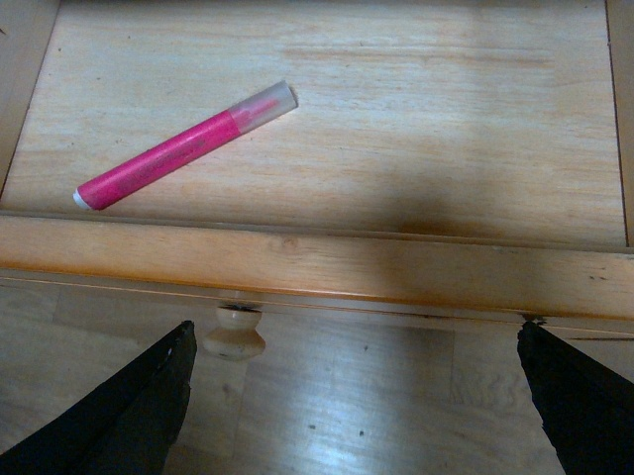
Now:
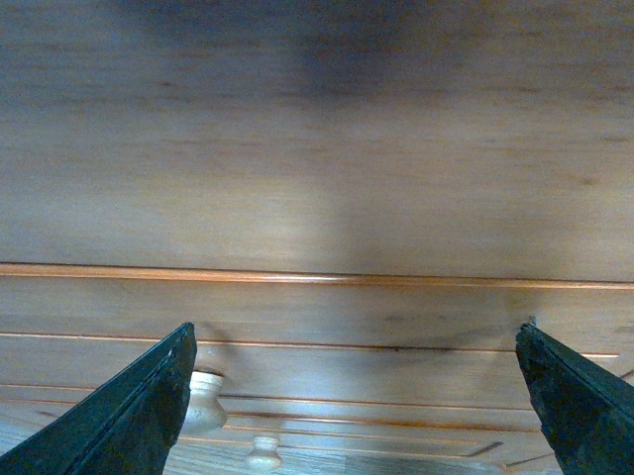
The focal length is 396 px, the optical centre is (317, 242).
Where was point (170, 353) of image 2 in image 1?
on the gripper
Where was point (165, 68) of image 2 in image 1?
out of view
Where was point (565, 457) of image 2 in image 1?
on the gripper
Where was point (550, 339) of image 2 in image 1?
on the gripper
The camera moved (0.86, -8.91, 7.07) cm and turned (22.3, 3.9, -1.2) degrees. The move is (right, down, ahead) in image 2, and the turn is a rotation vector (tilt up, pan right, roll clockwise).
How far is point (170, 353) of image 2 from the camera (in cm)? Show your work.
In image 1: it moves with the camera, so can't triangulate
Depth ≈ 8.2 cm
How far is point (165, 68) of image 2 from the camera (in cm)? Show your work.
In image 1: out of view, so can't triangulate
Depth ≈ 5.4 cm
